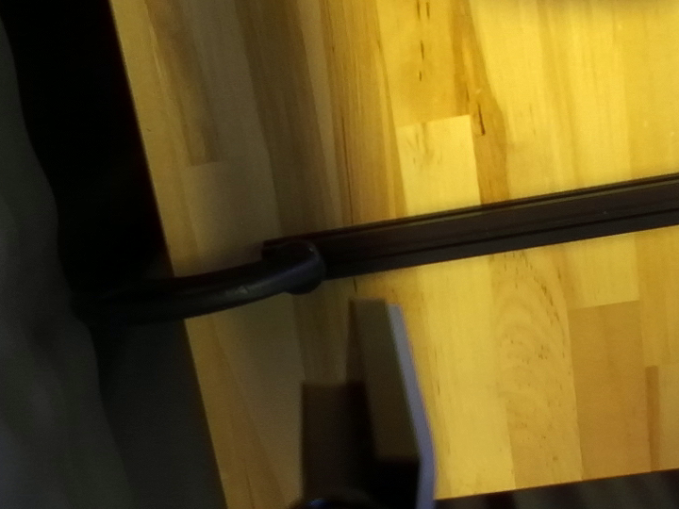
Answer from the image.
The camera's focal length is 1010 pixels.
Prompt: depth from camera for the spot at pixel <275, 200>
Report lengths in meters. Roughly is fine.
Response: 0.49

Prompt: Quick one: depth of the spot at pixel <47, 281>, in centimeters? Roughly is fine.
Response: 58

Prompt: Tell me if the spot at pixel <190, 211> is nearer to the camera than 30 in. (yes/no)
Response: Yes

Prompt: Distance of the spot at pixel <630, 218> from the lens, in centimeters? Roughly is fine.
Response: 49

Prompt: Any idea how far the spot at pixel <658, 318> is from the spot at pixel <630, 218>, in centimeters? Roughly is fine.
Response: 5

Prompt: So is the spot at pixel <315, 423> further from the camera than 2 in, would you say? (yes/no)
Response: Yes

